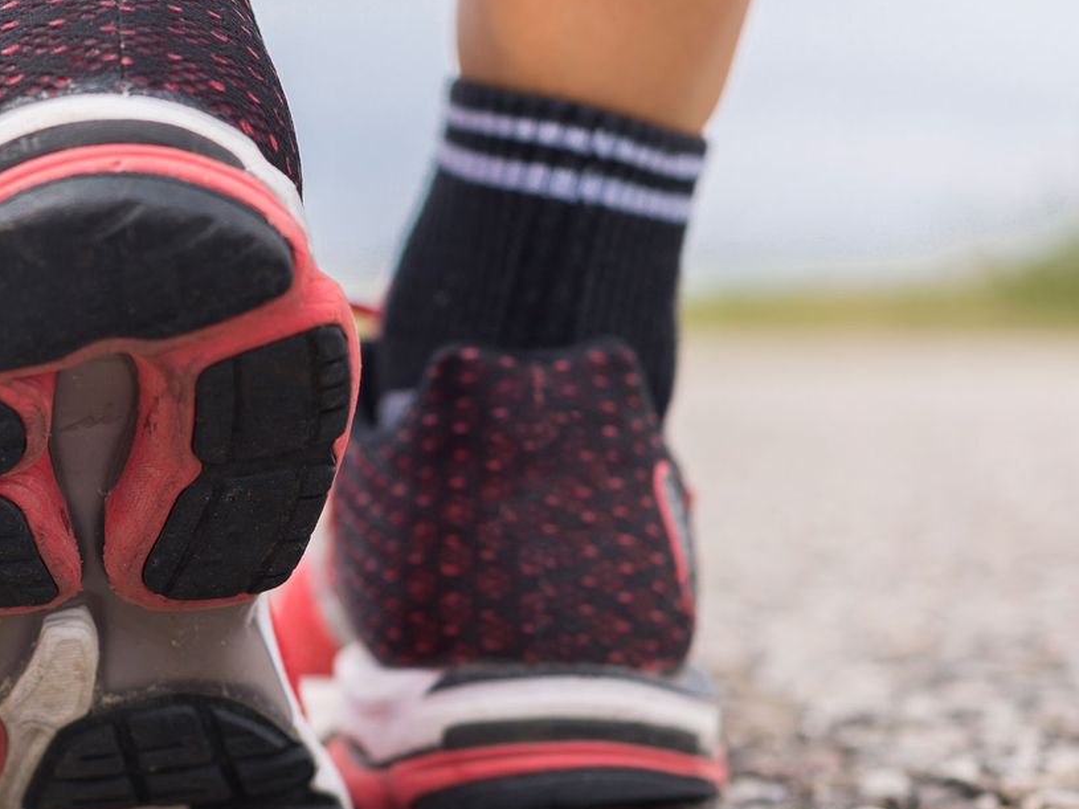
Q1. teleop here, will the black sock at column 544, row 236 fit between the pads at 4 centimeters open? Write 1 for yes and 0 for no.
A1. 0

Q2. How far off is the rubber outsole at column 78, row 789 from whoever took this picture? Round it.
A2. The rubber outsole at column 78, row 789 sits about 48 centimeters away.

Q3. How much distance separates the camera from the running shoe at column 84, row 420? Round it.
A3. Its depth is about 42 centimeters.

